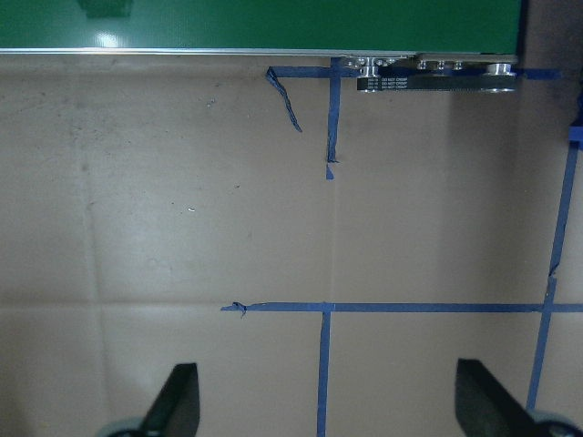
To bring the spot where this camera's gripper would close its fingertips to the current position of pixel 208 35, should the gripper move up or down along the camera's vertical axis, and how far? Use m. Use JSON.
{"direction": "up", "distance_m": 0.198}

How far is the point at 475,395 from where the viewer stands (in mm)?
129

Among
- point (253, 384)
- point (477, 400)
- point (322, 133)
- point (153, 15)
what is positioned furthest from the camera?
point (253, 384)

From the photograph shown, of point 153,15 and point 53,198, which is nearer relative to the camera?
point 153,15

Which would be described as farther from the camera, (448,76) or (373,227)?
(373,227)

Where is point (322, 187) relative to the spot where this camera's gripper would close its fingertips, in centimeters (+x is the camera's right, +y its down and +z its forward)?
(1.8, -8.9, 26.7)

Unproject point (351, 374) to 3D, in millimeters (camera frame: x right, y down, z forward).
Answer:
(65, 176, 479)

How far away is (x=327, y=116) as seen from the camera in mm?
410

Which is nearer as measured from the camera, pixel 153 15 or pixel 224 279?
pixel 153 15

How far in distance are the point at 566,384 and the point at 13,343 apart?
627 mm

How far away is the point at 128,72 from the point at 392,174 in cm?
27.1

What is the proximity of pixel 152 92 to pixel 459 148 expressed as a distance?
0.30 m

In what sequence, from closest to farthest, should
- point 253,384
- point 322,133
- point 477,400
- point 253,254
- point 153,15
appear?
1. point 477,400
2. point 153,15
3. point 322,133
4. point 253,254
5. point 253,384

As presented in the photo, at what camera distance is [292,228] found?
0.44 meters

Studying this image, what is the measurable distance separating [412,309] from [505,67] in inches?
10.04

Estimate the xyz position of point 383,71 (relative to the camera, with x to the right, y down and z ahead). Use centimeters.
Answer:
(7.6, -12.3, 35.4)

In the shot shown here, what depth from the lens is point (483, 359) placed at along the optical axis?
1.561ft

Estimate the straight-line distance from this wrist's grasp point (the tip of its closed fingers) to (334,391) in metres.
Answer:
0.35

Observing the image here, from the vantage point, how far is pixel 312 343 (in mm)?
469

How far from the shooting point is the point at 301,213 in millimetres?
433

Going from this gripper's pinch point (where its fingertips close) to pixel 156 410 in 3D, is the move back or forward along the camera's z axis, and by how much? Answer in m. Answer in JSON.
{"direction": "back", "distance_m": 0.046}

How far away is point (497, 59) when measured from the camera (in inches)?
12.86

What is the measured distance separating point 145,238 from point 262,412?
0.791ft

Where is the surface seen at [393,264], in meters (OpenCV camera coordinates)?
(0.106, 0.049, 0.448)

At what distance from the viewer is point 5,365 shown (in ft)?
1.55

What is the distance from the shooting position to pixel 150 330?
46.3 cm

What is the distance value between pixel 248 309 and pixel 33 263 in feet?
0.76
